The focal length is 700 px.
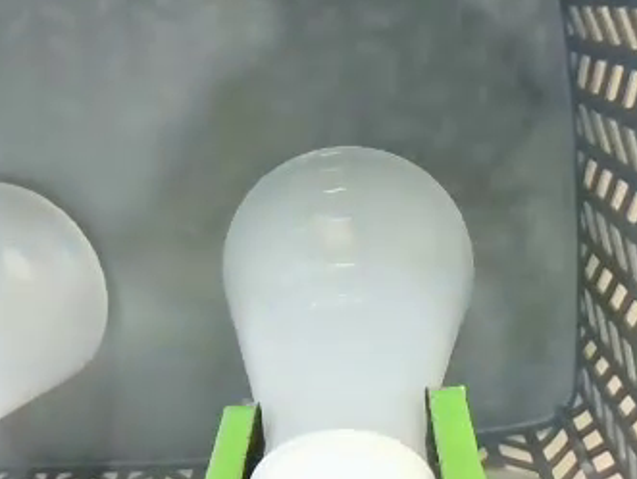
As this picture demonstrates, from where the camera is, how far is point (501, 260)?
0.808 ft

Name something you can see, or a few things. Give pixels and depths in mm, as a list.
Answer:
- conical flask [345,276]: 174 mm

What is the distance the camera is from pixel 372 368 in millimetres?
146

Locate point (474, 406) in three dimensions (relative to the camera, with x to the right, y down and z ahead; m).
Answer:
(0.062, 0.066, 0.268)

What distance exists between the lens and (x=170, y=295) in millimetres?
255

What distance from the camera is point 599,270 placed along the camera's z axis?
22.4 cm

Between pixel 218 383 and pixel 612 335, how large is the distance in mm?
148

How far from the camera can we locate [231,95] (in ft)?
0.76

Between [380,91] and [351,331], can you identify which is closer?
[351,331]

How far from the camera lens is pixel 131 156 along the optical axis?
23.9cm

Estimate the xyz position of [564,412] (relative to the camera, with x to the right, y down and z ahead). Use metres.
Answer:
(0.100, 0.069, 0.265)

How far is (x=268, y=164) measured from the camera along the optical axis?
0.24 metres

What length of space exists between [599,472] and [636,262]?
82mm

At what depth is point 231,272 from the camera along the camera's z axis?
0.688 ft

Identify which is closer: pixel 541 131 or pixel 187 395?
pixel 541 131

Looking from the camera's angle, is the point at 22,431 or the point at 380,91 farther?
the point at 22,431

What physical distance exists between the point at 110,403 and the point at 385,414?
177mm

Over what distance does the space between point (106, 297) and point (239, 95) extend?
0.09m
